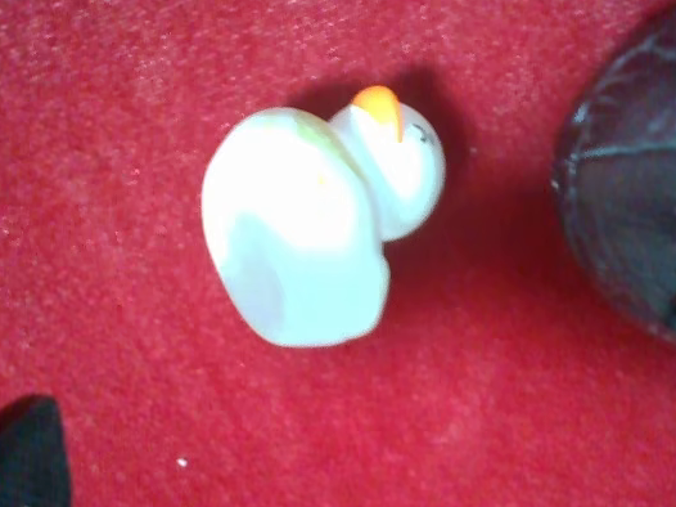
**Question:** Give your best guess for how wide the toy located at x=305, y=194 is.
A: 24mm B: 45mm C: 83mm D: 153mm
**Answer:** B

